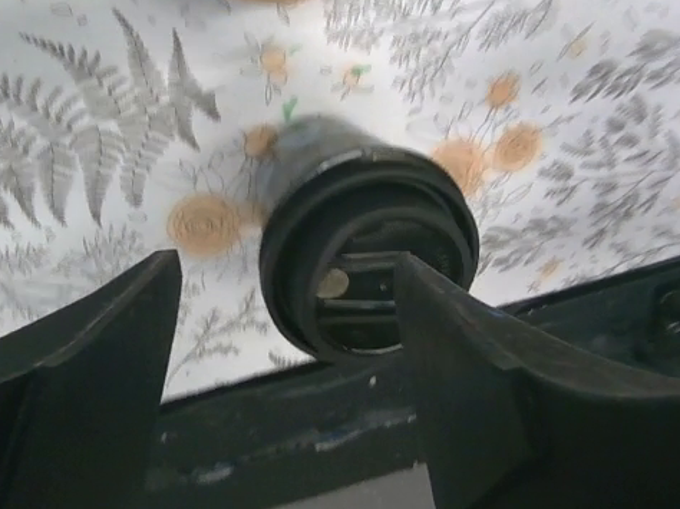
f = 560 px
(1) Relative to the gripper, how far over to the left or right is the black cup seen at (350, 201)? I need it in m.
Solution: Right: 0.023m
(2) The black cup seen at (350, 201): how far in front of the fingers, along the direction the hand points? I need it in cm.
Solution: 4.6cm
